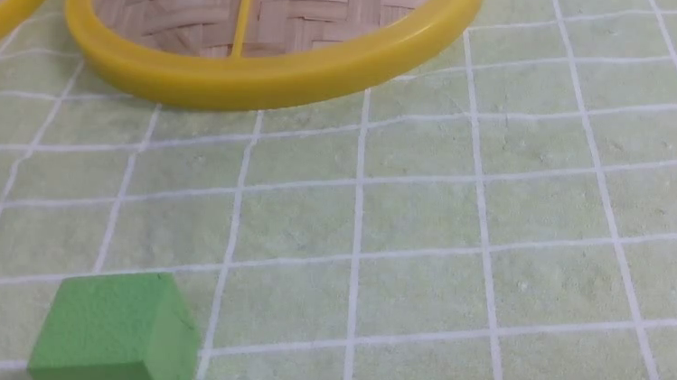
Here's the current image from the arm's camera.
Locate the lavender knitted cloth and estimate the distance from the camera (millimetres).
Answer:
I don't see the lavender knitted cloth anywhere in the frame.
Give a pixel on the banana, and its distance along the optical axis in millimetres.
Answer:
I can't find the banana in this picture.
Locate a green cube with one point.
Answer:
(114,352)
